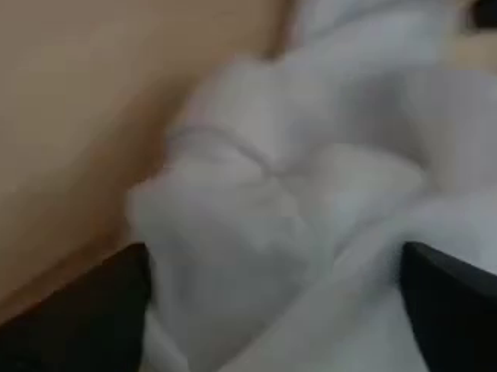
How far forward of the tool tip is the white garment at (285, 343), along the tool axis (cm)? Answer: about 0.6cm
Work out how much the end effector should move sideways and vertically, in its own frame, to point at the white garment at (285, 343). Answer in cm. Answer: right by 0.1cm; down by 2.6cm
